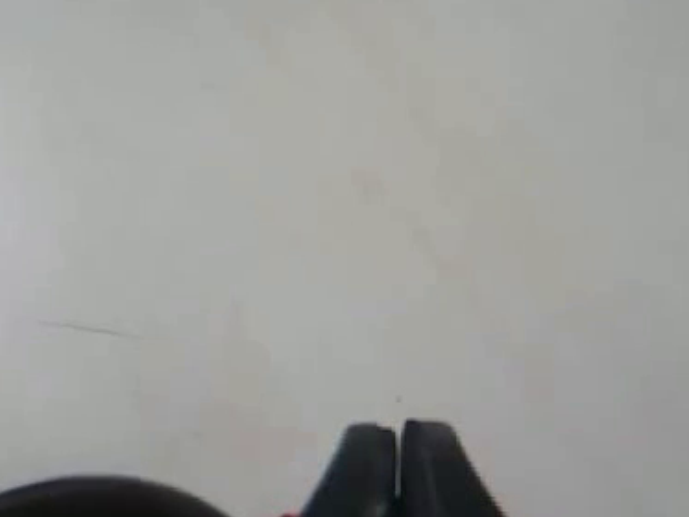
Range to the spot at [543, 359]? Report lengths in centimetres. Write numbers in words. twenty-four centimetres
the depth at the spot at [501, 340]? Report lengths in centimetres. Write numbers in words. twenty-four centimetres
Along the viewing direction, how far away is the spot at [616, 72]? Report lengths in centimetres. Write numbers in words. thirty centimetres
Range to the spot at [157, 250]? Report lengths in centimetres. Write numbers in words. twenty-three centimetres
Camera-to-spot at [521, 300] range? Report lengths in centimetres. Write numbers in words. twenty-five centimetres
